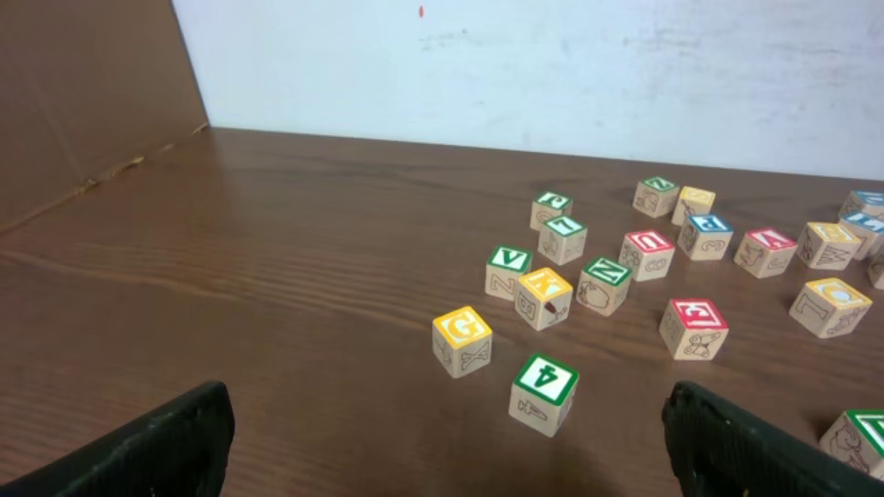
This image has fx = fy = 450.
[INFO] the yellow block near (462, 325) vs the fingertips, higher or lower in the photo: higher
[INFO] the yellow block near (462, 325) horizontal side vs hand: right
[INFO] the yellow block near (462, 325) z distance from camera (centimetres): 29.6
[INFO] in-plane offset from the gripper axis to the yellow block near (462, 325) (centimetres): 1.2 to the right, 10.3 down
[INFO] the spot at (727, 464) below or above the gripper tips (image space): below
